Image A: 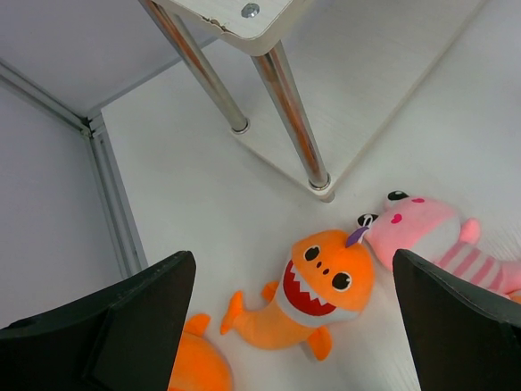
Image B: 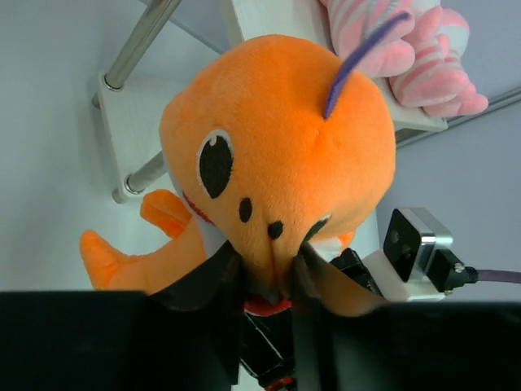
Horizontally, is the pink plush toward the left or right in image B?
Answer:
Right.
